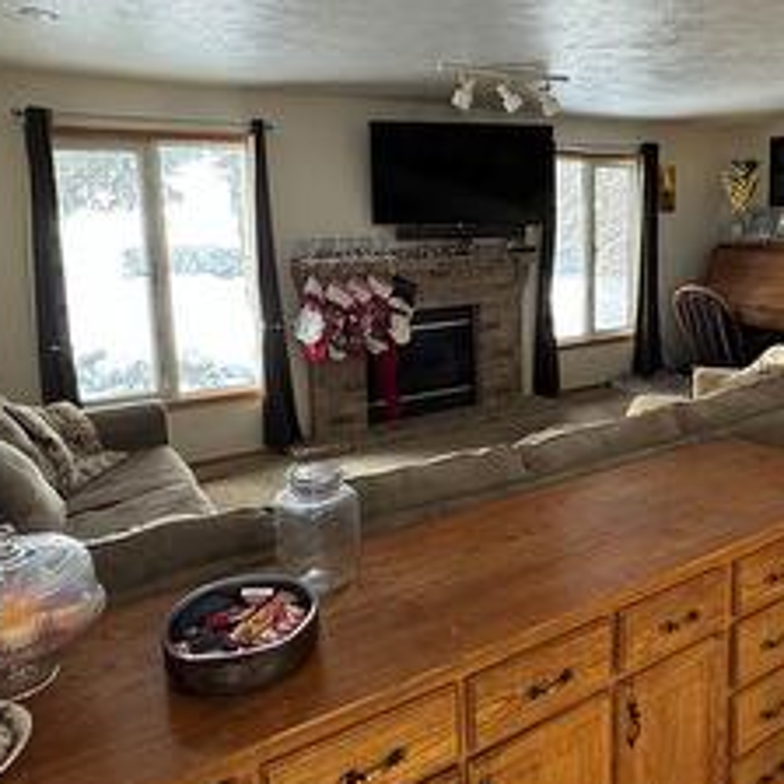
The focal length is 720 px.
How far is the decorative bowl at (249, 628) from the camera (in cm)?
112.7
